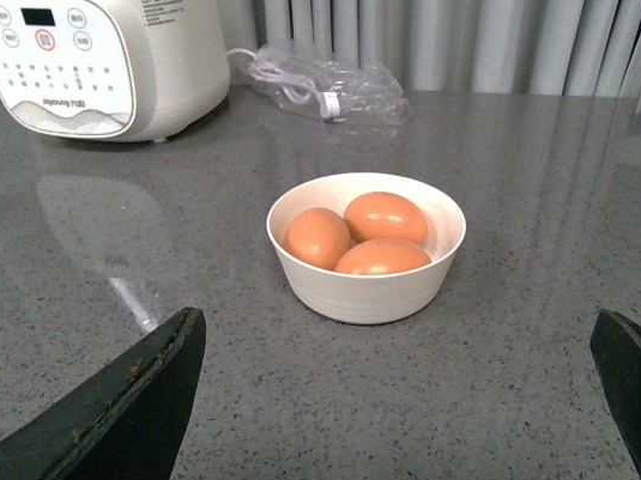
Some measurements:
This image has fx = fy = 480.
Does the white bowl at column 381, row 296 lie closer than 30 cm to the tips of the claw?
yes
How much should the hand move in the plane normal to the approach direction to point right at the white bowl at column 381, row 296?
0.7 cm right / 9.1 cm down
